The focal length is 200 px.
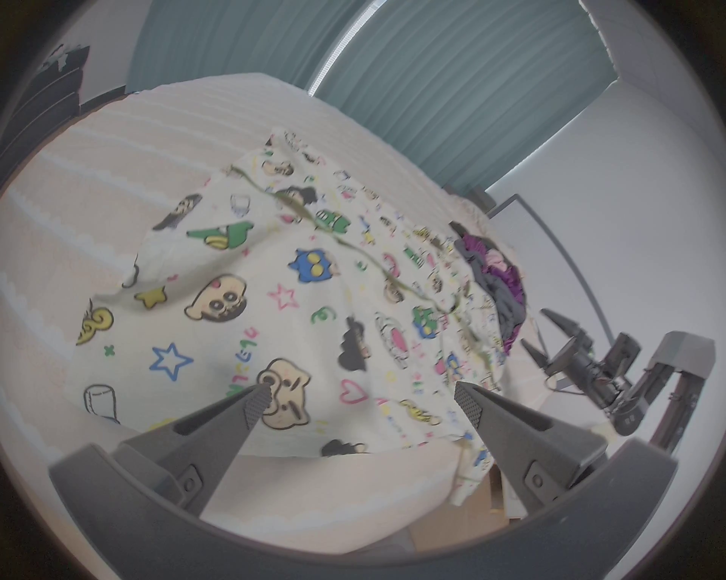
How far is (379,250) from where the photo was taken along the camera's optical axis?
27.0 centimetres

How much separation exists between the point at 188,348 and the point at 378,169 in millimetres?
630

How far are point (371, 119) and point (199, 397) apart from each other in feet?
5.508

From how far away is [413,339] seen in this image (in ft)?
0.773

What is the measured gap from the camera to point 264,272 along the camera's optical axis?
159 mm

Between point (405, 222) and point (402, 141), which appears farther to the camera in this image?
point (402, 141)

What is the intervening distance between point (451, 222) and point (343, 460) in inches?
31.78

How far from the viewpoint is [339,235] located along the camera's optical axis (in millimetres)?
233

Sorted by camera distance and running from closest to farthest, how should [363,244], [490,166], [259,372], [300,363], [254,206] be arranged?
[259,372] < [300,363] < [254,206] < [363,244] < [490,166]

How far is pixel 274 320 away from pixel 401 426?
149 millimetres

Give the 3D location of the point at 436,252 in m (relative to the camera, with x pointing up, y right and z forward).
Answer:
(0.087, 0.174, 0.435)

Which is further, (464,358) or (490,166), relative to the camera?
(490,166)

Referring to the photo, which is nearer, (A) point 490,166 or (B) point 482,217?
(B) point 482,217

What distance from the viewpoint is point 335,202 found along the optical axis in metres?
0.262

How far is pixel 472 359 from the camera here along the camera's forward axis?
0.296m

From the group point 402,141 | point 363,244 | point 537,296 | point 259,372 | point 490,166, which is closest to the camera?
point 259,372

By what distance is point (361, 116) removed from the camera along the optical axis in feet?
3.680

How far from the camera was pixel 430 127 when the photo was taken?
3.895 feet

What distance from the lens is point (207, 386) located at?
0.094 metres

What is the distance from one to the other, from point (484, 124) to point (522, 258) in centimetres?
112.3

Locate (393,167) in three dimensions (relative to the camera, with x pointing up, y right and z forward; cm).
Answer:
(48.0, 12.3, 68.8)

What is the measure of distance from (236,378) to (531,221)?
6.107 feet

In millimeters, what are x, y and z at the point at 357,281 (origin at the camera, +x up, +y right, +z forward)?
(9, -5, 222)
